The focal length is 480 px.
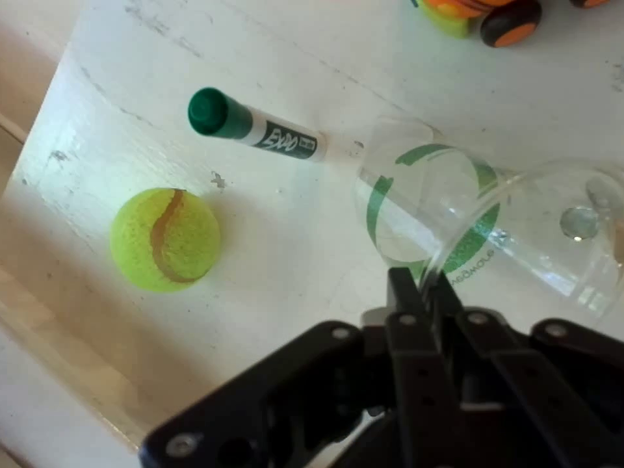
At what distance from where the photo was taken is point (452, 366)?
0.438 ft

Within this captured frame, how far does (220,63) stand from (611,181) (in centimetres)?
23.8

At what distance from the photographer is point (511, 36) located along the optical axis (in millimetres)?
234

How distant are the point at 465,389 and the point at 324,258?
176mm

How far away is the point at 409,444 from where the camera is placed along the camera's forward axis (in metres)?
0.07

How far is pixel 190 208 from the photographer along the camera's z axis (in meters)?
0.28

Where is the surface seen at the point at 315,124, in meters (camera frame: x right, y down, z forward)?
(0.002, -0.066, 0.290)

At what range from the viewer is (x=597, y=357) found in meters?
0.11

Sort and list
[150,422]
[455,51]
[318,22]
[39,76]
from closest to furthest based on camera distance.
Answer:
[455,51] < [318,22] < [150,422] < [39,76]

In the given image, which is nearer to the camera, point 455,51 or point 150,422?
point 455,51

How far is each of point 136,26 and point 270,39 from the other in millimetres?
100

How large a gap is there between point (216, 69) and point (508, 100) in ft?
0.59

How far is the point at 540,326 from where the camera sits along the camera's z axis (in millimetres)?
121

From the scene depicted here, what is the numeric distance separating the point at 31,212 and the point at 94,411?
18.0 centimetres

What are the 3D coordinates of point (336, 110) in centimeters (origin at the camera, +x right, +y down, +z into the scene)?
(1.5, -7.4, 28.4)

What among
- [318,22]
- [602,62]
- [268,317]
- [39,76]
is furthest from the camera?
[39,76]

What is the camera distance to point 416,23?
265mm

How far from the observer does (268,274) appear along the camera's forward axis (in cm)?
30.8

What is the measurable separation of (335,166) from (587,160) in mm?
136

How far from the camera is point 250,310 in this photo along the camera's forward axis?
1.032ft

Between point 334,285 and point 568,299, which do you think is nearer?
point 568,299

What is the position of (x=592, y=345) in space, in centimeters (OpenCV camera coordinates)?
(6.7, 2.7, 11.1)

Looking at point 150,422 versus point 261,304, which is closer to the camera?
point 261,304
